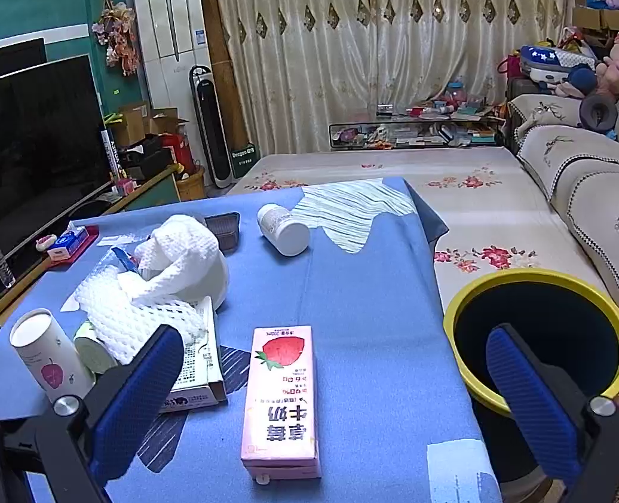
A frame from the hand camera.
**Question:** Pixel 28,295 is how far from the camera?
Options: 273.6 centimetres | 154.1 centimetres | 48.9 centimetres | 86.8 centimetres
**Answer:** 48.9 centimetres

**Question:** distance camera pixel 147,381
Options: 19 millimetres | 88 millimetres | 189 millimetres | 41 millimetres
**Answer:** 88 millimetres

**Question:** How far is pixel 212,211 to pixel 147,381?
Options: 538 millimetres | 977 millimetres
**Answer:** 538 millimetres

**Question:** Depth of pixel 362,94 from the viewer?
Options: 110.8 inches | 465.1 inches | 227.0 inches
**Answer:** 110.8 inches

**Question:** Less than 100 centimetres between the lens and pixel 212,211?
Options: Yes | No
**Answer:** Yes

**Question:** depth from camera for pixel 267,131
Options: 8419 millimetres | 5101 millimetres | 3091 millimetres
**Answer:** 3091 millimetres

